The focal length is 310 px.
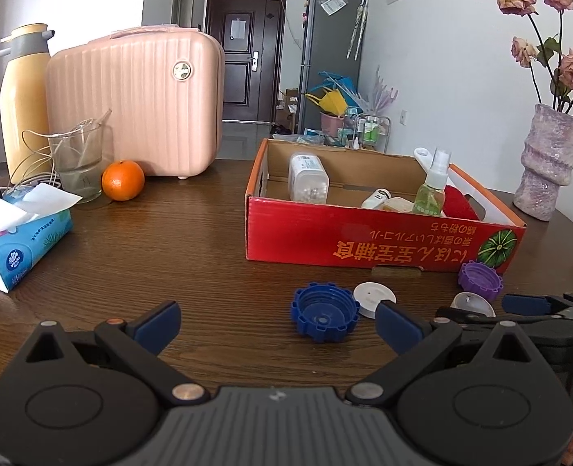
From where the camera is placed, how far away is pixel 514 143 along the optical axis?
79.1cm

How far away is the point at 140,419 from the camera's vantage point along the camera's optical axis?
4.7 cm

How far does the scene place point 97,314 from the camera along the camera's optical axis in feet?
0.702

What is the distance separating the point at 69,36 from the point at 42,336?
3.100m

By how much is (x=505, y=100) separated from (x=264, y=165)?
974 mm

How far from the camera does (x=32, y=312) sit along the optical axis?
0.642 ft

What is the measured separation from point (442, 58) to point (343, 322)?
152.4cm

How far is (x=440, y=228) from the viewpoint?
0.276 m

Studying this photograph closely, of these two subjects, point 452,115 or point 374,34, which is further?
point 374,34

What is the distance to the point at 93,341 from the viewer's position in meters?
0.078

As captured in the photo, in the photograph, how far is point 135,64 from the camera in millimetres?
345

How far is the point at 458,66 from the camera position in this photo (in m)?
1.071

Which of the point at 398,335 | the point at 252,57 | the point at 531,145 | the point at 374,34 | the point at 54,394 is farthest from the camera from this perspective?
the point at 252,57

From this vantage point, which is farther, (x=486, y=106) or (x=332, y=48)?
(x=332, y=48)

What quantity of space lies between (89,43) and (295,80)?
14.193ft

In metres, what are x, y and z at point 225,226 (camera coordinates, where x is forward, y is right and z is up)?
(0.355, -0.071, 0.008)

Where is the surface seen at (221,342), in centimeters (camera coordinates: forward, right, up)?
(21.3, -4.7, -8.1)

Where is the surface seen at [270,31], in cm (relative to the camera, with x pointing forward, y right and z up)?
(375.2, -21.4, 291.6)

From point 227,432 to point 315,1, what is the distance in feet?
10.164

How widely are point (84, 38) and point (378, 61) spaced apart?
2544mm

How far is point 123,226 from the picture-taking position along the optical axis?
331mm

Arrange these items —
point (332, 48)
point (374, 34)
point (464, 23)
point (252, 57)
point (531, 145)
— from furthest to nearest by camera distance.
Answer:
point (252, 57)
point (332, 48)
point (374, 34)
point (464, 23)
point (531, 145)

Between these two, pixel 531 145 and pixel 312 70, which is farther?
pixel 312 70
